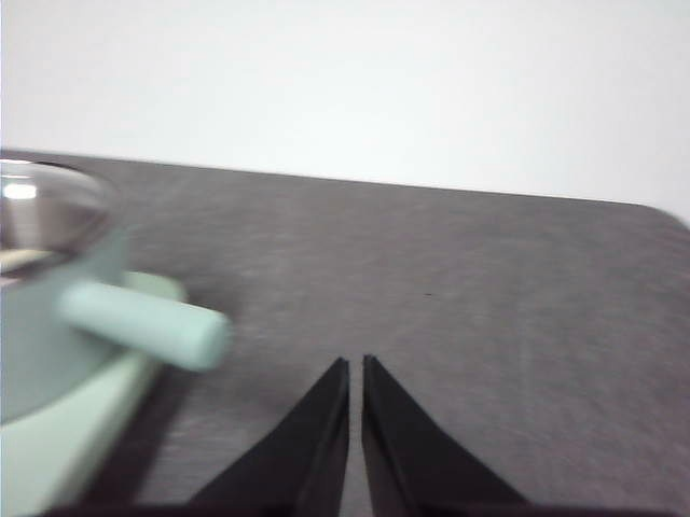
how far away is the handle from the camera in this shot
(in cm) 24.0 cm
Find the true width of the handle. (in cm) 2.9 cm
I'm curious how long the handle is. (in cm) 8.8 cm
